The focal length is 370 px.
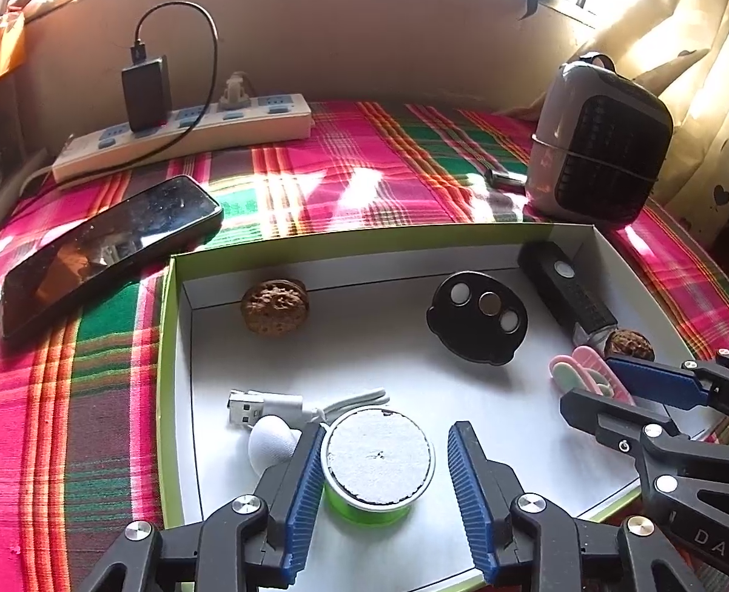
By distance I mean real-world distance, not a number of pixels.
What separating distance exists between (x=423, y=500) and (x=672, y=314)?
249 mm

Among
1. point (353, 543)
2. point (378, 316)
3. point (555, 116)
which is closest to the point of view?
point (353, 543)

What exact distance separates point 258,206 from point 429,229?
0.392ft

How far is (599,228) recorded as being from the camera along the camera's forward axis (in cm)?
27.2

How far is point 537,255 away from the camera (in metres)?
0.20

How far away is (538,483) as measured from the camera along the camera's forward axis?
12.8 cm

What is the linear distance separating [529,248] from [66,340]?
0.26 meters

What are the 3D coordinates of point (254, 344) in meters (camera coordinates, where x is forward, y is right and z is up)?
(0.161, -0.049, -0.021)

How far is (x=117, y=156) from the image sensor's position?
0.27 meters

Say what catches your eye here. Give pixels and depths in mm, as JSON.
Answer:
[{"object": "white shallow cardboard tray", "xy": [387, 568], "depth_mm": 103}]

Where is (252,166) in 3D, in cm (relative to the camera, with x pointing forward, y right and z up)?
(27.8, -8.9, 10.5)

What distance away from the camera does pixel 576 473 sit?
0.432ft

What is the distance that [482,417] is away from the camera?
0.15 m

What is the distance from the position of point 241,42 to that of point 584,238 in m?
0.43

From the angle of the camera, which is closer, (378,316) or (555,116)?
(378,316)

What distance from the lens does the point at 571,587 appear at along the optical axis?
4.4cm

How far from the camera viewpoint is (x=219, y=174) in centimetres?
26.9

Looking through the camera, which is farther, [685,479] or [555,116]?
[555,116]
